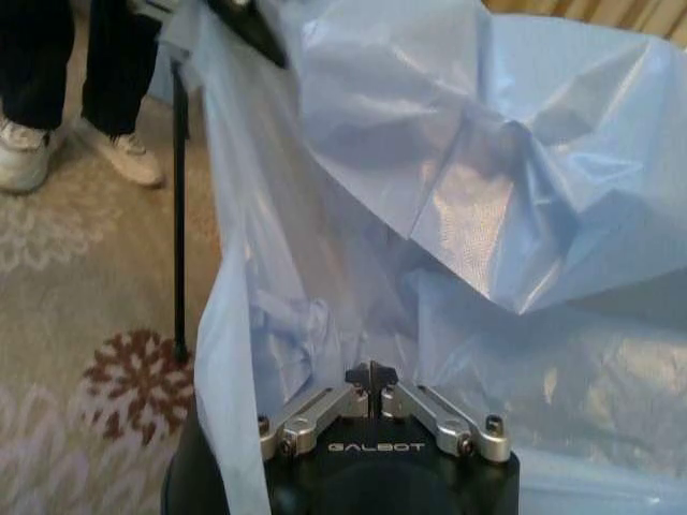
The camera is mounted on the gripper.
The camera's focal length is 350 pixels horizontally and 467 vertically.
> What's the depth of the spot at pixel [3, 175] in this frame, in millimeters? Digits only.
772
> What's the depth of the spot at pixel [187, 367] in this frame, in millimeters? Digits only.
764
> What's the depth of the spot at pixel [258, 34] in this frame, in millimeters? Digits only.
220
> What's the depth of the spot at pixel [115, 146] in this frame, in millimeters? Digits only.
1007
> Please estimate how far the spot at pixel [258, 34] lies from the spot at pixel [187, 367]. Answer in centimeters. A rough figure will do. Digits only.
68
